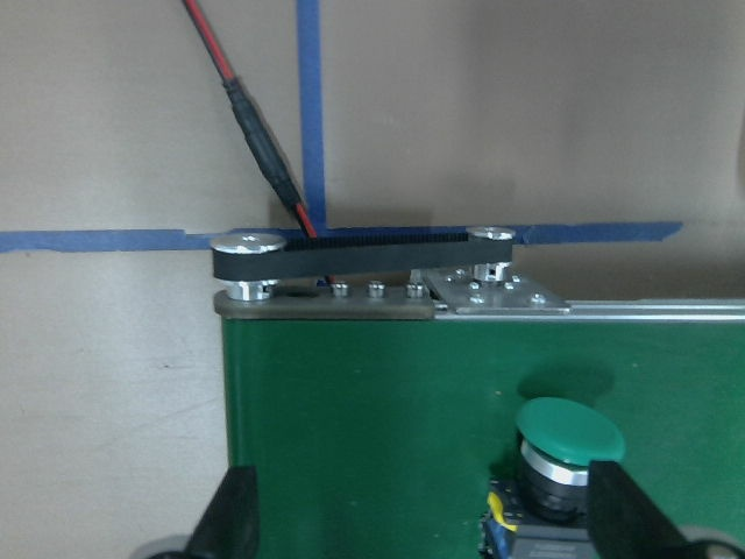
How far is the green button at pixel column 562, row 427 from where the picture was taken?
[A] 74.3 centimetres [B] 48.4 centimetres [C] 31.5 centimetres [D] 20.5 centimetres
D

From the jaws, how far left or right is the green button at pixel column 562, row 427?
[A] left: 5.9 centimetres [B] right: 5.9 centimetres
B

